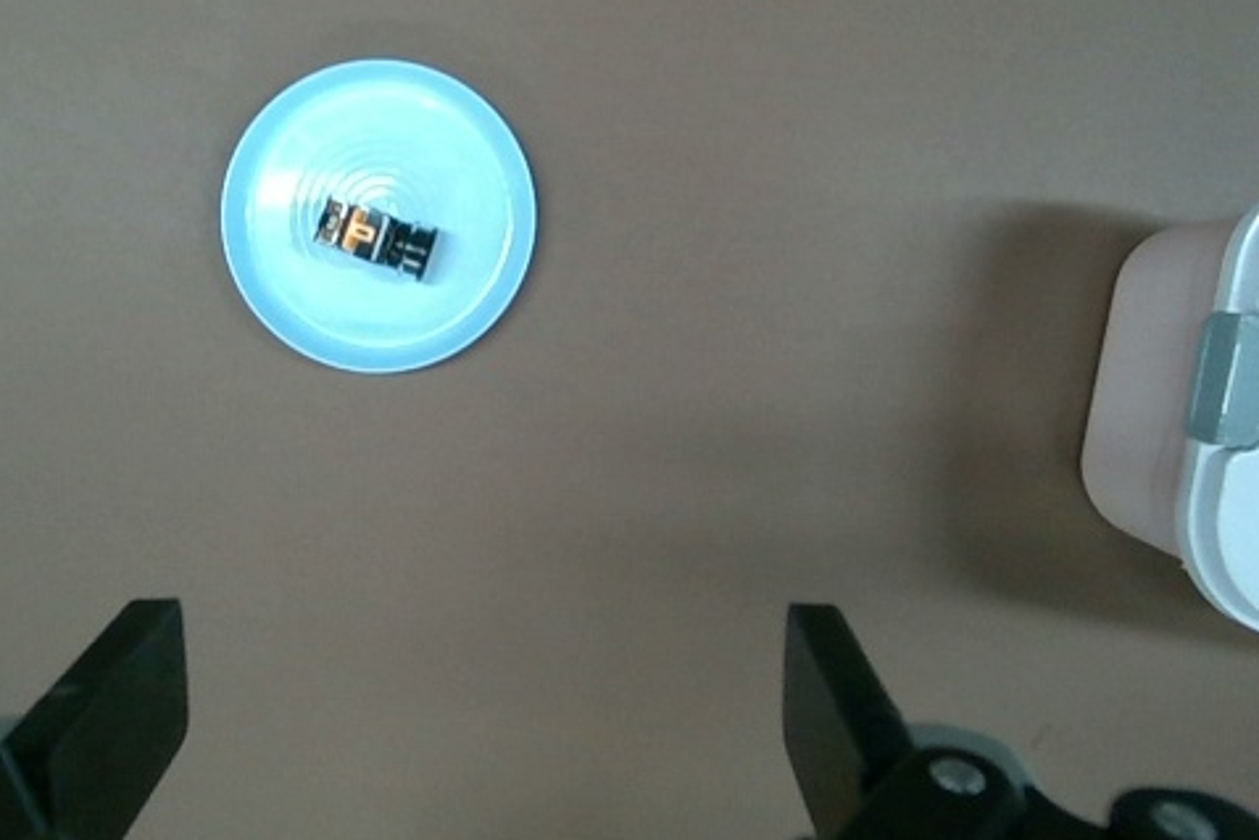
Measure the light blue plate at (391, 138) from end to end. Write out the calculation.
Real span ≈ 18.7 cm
Endpoints: (267, 105), (489, 327)
Span in pixels = √((489 - 267)² + (327 - 105)²) = 314 px
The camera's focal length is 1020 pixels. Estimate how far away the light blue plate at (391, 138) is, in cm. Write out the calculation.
Distance from the camera = focal length × real span / span in pixels = 1020 × 18.7 / 314 = 60.7 cm
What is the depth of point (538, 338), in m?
0.629
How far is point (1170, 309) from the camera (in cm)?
56.1
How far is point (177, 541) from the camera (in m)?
0.614
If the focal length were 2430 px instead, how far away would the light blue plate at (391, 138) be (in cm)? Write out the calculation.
Distance from the camera = focal length × real span / span in pixels = 2430 × 18.7 / 314 = 144.7 cm
